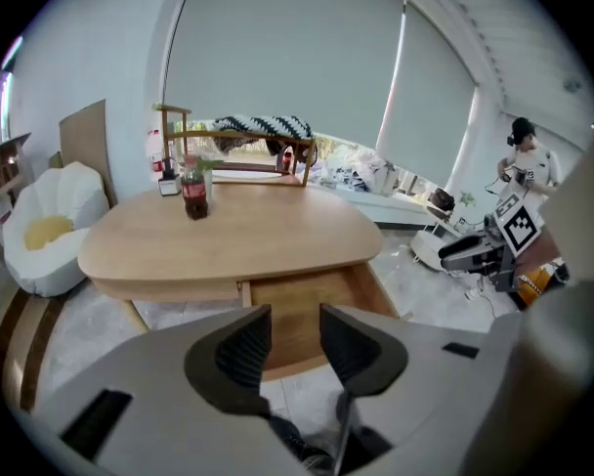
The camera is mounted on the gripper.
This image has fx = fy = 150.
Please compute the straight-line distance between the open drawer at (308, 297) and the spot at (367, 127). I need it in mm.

1378 mm

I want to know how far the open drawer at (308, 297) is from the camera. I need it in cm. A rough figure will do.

Roughly 37 cm from the viewpoint.

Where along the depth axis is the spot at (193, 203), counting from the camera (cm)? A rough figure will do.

Depth: 33 cm.

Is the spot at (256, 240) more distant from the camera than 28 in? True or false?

false

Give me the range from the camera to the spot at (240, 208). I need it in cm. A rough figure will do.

Approximately 45 cm.

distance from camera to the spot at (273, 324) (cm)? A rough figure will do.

30 cm.

